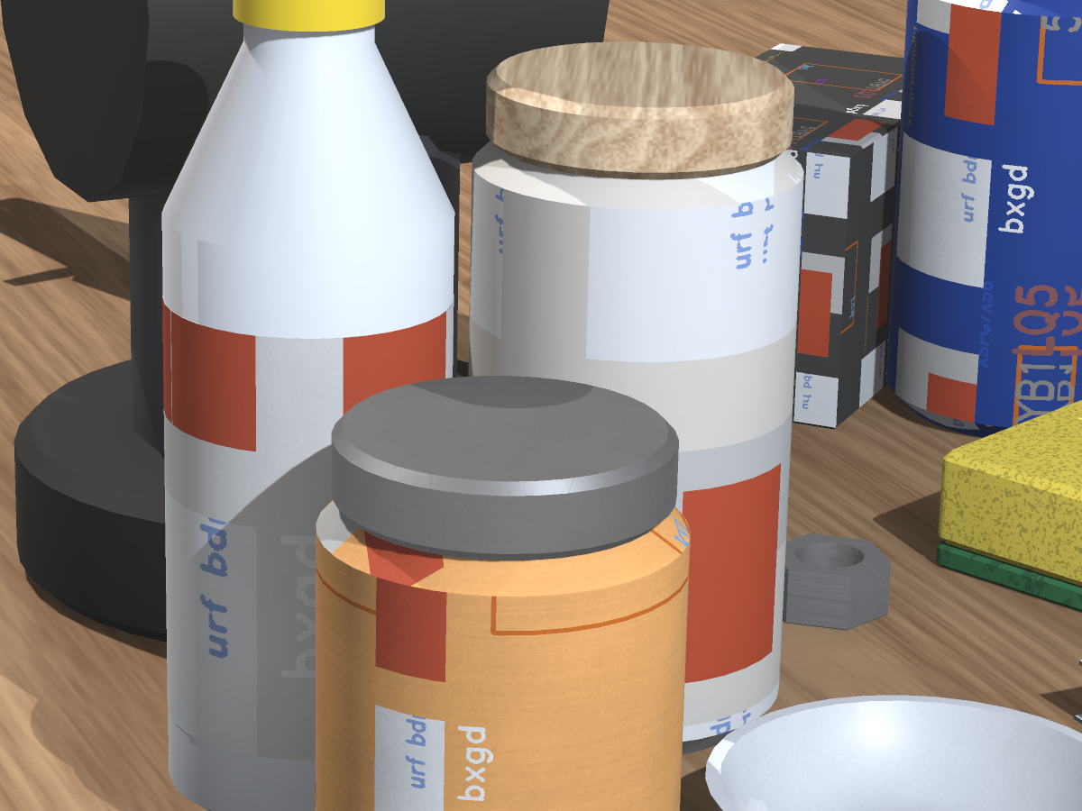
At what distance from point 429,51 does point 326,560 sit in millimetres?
178

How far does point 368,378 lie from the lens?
0.68 meters

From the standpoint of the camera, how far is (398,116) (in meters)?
0.69

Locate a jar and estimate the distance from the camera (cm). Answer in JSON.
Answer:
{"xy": [500, 602], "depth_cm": 61.6}

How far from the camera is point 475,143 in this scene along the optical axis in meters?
0.81

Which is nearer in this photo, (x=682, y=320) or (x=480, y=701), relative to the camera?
(x=480, y=701)

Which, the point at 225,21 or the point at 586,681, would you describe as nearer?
the point at 586,681

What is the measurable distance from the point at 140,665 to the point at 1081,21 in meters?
0.31

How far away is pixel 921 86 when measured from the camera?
935 mm

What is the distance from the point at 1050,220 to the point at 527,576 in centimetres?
34.4

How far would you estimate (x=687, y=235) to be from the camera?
70.2 cm

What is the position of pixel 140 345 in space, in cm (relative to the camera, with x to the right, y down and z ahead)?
(-9.5, -1.4, 82.2)

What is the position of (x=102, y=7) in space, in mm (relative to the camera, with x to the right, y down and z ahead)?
(-97, -88, 766)

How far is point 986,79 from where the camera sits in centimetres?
91.6

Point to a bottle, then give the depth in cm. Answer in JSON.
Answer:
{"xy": [271, 366], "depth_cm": 67.8}

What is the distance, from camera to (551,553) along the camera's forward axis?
2.027 ft

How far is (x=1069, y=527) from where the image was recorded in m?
0.83

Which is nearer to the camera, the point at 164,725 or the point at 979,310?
the point at 164,725

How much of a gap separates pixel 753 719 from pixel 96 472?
0.550 feet
